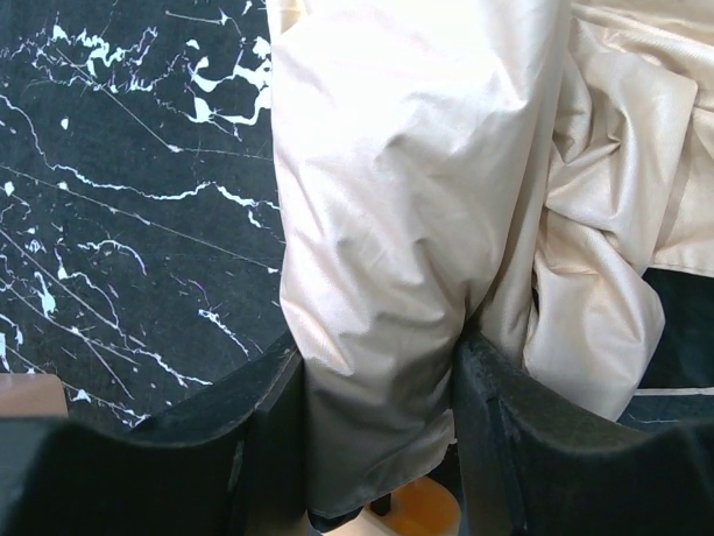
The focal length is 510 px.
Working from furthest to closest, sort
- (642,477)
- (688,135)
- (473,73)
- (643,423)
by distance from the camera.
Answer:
1. (643,423)
2. (688,135)
3. (473,73)
4. (642,477)

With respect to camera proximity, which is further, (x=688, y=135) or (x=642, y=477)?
(x=688, y=135)

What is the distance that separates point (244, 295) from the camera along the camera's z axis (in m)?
0.20

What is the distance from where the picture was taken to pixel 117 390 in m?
0.23

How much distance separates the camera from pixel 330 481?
118 millimetres

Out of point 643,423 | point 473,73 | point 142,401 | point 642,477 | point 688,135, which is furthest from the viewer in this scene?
point 142,401

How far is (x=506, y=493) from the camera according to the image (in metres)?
0.08

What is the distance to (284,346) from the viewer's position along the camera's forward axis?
0.12 metres

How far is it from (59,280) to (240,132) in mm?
120

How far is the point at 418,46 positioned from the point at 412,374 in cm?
6.8

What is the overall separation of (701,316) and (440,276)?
0.277 feet

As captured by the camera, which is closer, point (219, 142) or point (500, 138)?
point (500, 138)

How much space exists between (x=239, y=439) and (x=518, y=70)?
0.08 metres

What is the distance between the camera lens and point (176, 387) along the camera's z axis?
21.8 centimetres

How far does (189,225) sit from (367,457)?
126mm

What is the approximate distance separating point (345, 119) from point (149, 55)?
0.458 ft

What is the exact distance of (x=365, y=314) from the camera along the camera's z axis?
103 mm

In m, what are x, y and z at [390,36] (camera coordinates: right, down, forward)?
(0.007, -0.044, 0.097)

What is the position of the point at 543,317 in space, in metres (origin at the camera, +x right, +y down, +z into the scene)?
(0.045, 0.012, 0.117)

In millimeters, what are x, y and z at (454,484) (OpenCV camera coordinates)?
(33, 72, 166)

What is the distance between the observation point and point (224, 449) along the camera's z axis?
67 mm

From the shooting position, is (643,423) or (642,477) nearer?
(642,477)

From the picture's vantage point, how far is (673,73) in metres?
0.12
